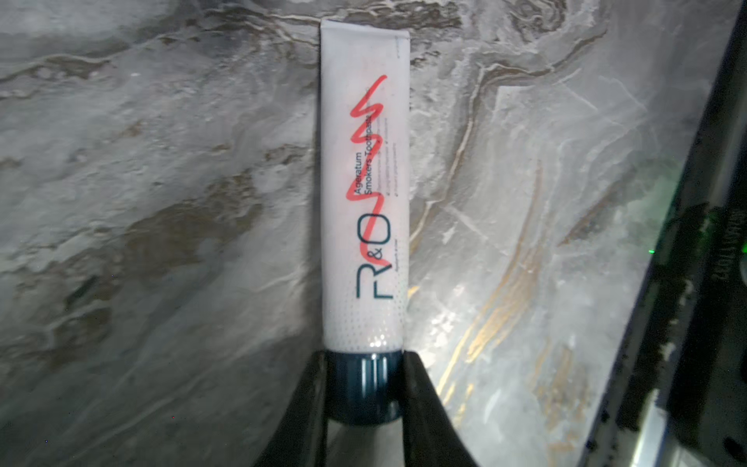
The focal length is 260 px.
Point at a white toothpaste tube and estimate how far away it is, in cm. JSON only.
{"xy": [364, 52], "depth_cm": 12.1}
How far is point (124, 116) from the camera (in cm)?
12.0
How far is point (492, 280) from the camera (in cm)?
12.3
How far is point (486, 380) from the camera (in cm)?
11.3
